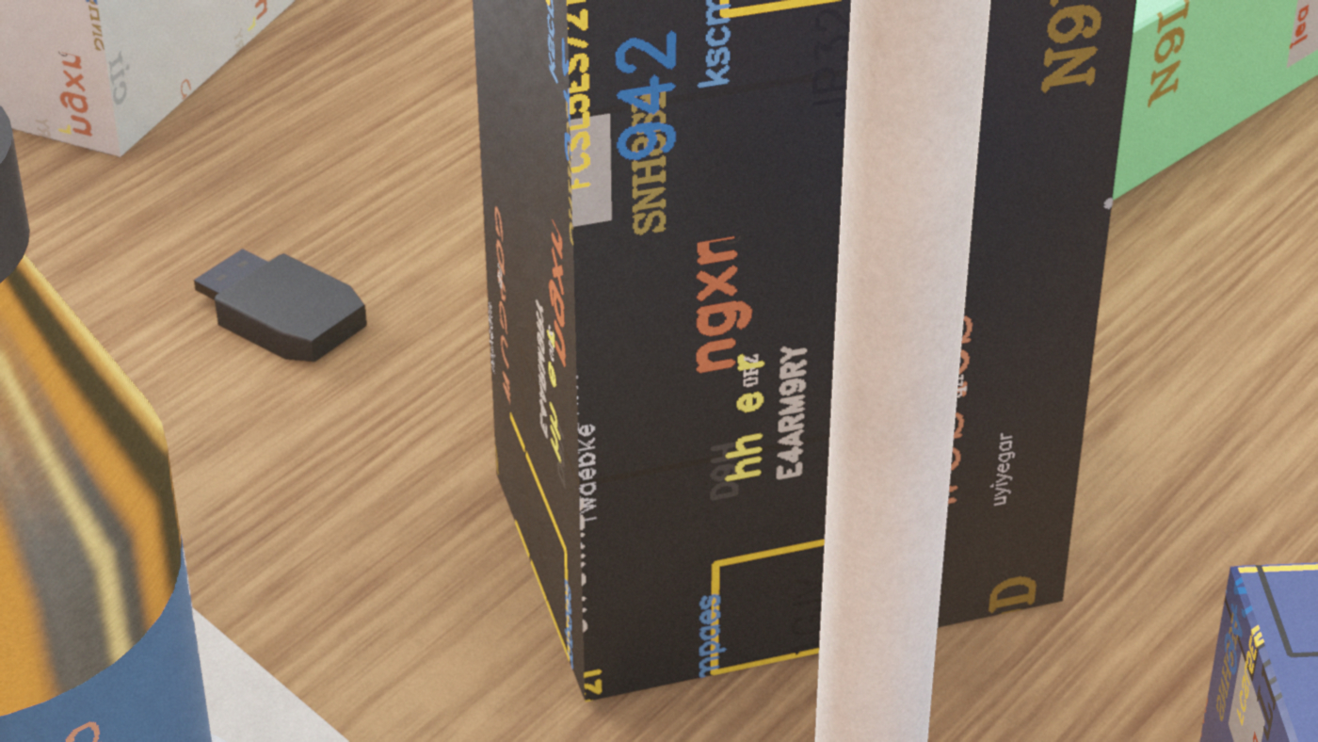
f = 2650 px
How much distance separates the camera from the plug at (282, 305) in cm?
52.9cm

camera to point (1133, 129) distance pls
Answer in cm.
56.2cm

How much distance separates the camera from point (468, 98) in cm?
60.4cm

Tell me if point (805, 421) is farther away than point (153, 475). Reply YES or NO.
YES

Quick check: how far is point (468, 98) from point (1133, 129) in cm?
15.1cm

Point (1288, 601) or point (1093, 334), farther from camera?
Point (1093, 334)

